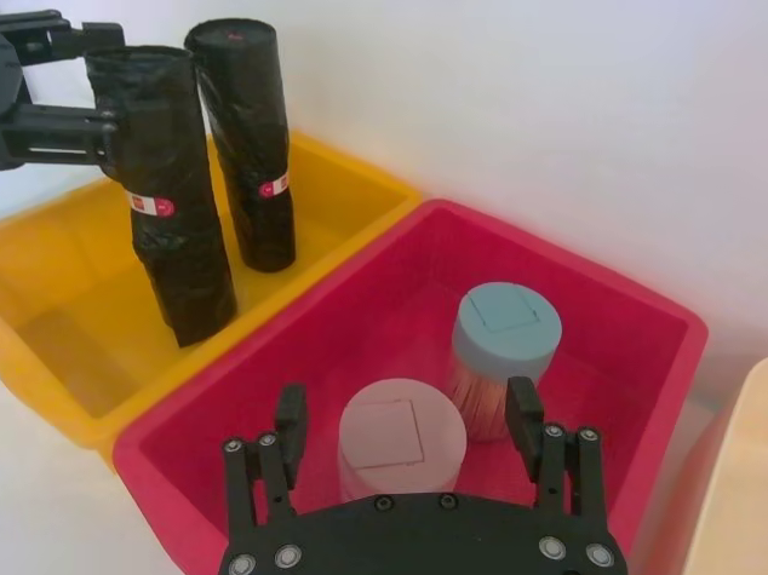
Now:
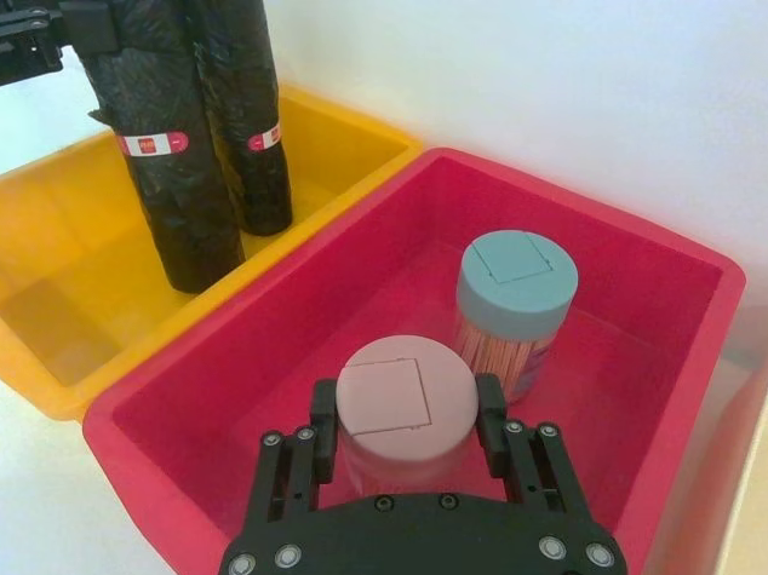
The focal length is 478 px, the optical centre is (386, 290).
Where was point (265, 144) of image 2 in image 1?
[275, 191]
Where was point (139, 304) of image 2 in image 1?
[148, 335]
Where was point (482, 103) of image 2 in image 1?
[477, 161]
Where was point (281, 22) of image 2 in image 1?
[291, 74]
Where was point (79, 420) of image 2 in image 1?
[105, 449]
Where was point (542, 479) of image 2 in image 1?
on the gripper
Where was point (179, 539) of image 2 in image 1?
[203, 563]
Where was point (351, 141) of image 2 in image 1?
[354, 187]
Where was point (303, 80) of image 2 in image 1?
[309, 127]
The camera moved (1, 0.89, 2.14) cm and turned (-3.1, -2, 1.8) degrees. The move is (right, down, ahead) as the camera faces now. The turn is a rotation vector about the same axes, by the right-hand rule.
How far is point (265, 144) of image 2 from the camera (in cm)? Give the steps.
Same point in image 1: (275, 191)
Lens distortion: small
With the camera's turn undone = (275, 191) rotated by (3.1, 2, -1.8) degrees = (288, 168)
Disparity in y = 168 − 144 = 24 px
Pixels from centre = 168 − 290 = -122 px
Depth = (focal length × move down − pixels from centre × move ahead) ÷ disparity = (478 × 0.89 − (-122) × 2.14) ÷ 24 = (425.42 − (-261.08)) ÷ 24 = 686.5 ÷ 24 = 28.6 cm
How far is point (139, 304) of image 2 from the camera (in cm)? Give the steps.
Same point in image 1: (148, 335)
Lens distortion: small
With the camera's turn undone = (148, 335) rotated by (3.1, 2, -1.8) degrees = (170, 316)
Disparity in x = 170 − 139 = 31 px
Pixels from centre = 170 − 386 = -216 px
Depth = (focal length × move right − pixels from centre × move ahead) ÷ disparity = (478 × 1 − (-216) × 2.14) ÷ 31 = (478 − (-462.24)) ÷ 31 = 940.24 ÷ 31 = 30.3 cm
